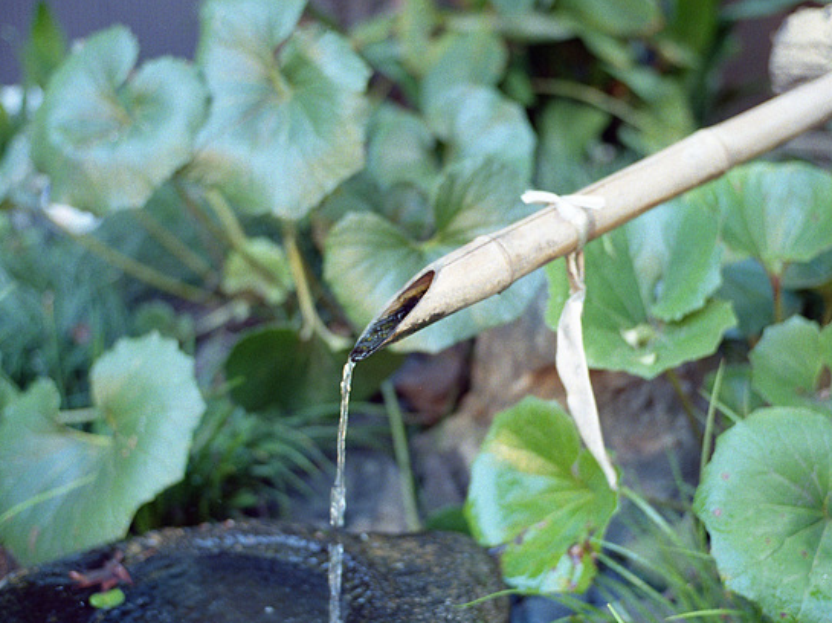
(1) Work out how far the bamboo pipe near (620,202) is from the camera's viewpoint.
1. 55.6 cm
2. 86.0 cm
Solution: 2
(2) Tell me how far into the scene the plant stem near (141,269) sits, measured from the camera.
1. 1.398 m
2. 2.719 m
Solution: 1
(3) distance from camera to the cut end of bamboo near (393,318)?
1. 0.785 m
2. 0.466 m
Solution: 1
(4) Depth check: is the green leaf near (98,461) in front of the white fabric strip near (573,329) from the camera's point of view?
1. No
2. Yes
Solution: 1
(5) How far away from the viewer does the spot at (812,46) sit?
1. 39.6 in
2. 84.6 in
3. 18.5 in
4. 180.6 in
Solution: 1
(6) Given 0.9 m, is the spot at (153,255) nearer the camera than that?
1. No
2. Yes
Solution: 1
